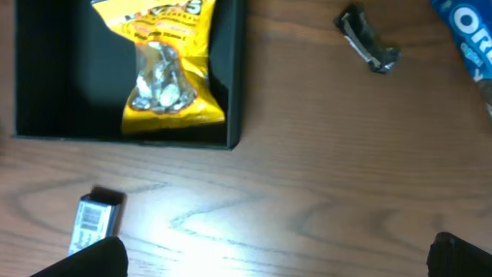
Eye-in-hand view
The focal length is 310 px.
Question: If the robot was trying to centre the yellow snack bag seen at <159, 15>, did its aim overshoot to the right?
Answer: yes

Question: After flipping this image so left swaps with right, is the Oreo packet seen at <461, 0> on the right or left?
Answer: left

